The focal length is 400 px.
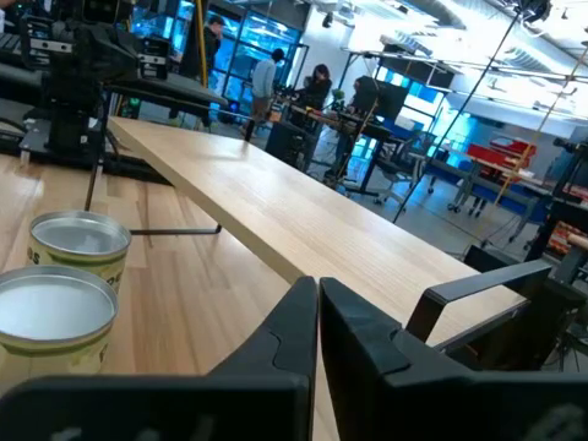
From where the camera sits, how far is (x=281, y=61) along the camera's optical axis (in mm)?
4318

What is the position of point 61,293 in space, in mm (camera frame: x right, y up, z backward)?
(-131, -41, -219)

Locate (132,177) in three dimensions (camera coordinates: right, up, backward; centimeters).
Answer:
(-29.2, 7.9, -70.8)

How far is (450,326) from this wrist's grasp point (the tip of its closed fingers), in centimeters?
15.6

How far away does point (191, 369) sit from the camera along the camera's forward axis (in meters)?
0.335

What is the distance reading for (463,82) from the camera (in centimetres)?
440.9

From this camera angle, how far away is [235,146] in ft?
1.660

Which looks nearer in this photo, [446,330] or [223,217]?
[446,330]

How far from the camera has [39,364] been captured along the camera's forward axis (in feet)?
0.607

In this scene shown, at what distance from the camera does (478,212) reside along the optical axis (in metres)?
4.437

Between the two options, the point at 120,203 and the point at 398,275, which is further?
the point at 120,203

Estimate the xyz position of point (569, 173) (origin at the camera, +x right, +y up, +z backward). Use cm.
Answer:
(171.1, 29.3, -249.9)

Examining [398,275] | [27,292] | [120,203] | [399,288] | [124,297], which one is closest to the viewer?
[27,292]

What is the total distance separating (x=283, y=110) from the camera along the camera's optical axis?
452.3cm

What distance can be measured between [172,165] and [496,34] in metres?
4.889

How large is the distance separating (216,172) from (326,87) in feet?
14.042

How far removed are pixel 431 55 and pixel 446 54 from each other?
156 mm

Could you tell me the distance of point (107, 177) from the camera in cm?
67.0

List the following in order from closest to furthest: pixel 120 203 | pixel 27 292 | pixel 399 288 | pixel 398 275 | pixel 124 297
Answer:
pixel 27 292, pixel 399 288, pixel 398 275, pixel 124 297, pixel 120 203

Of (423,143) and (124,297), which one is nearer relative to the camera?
(124,297)

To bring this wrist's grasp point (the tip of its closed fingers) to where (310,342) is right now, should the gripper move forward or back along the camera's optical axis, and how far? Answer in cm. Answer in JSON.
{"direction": "back", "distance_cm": 4.1}

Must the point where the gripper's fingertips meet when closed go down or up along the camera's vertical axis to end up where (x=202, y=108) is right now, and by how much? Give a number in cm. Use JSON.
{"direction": "up", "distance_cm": 16.4}

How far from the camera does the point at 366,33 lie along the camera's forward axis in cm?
447.3

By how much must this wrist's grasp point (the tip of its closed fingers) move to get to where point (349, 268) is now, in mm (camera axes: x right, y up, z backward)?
(29, -13, -154)

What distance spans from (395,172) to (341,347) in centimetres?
451.4

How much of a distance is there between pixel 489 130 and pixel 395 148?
1.040m

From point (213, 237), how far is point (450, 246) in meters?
3.305
